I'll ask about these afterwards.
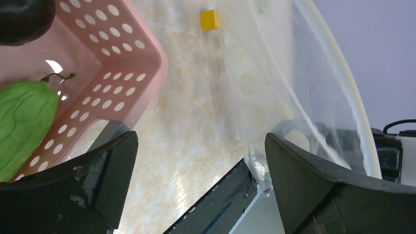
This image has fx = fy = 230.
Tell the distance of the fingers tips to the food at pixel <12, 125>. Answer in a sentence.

Measured from the fingertips, the food at pixel <12, 125> is 12 cm away.

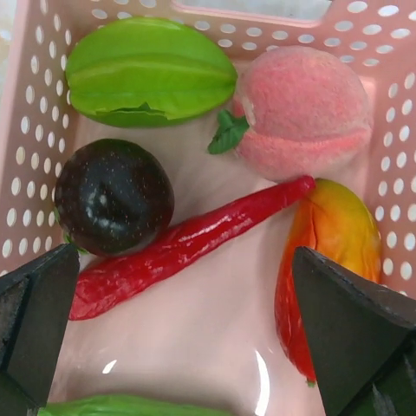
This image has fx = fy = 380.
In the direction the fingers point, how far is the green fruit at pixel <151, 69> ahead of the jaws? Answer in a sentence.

The gripper's remaining advance to be level with the green fruit at pixel <151, 69> is 10 cm.

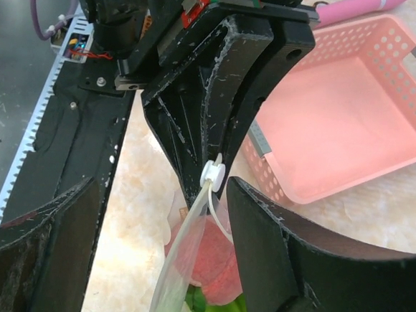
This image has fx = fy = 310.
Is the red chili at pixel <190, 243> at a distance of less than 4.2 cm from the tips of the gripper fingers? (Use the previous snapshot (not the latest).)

nope

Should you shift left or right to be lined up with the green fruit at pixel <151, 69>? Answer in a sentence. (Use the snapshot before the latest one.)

The side of the gripper that the green fruit at pixel <151, 69> is on is the left.

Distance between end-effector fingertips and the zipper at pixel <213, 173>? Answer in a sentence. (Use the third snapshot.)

The distance separating the zipper at pixel <213, 173> from the fingertips is 3 cm.

